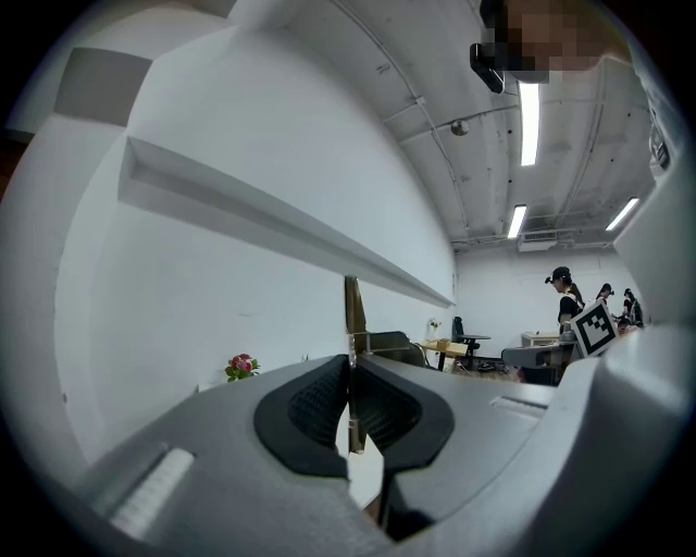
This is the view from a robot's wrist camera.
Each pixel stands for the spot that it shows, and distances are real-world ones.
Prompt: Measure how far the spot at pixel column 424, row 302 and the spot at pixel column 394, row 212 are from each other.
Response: About 1534 mm, straight-line.

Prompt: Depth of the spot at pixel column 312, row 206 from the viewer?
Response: Close to 661 mm.

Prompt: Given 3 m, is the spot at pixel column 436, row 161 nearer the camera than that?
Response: Yep.

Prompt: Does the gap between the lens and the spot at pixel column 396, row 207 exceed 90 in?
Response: Nope.

